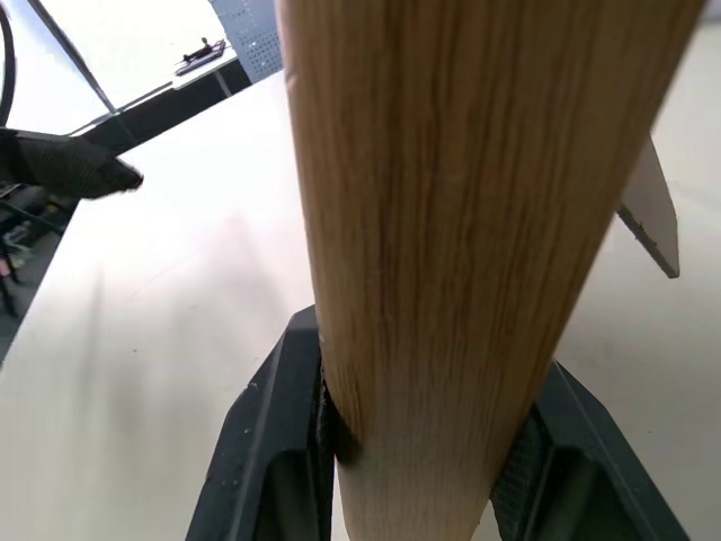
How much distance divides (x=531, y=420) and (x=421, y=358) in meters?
0.021

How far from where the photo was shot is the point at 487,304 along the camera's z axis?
0.170 feet

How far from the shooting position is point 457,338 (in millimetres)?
54

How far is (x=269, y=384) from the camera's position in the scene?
0.064 meters

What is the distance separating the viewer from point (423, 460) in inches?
2.64

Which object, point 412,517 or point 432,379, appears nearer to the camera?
point 432,379

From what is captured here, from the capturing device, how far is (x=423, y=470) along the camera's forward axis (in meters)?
0.069

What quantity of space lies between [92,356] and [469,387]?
29.3cm

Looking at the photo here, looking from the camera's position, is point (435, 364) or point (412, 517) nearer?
point (435, 364)

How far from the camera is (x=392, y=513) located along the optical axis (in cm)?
7.7

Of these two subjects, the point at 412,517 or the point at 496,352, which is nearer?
the point at 496,352

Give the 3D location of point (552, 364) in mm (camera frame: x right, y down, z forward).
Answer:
(31, 15, 69)

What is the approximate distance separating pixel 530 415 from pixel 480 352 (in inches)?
0.64

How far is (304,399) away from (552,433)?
1.33 inches

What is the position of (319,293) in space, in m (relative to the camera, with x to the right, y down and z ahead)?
(-0.004, 0.003, 0.054)

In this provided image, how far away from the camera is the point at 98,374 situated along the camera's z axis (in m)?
0.265

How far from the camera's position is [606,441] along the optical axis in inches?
2.33

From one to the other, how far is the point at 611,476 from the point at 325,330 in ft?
0.135

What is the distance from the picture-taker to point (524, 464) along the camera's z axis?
0.208 feet

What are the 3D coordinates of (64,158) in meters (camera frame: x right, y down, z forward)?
(-0.120, -0.046, 0.182)

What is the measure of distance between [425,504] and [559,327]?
0.136 feet
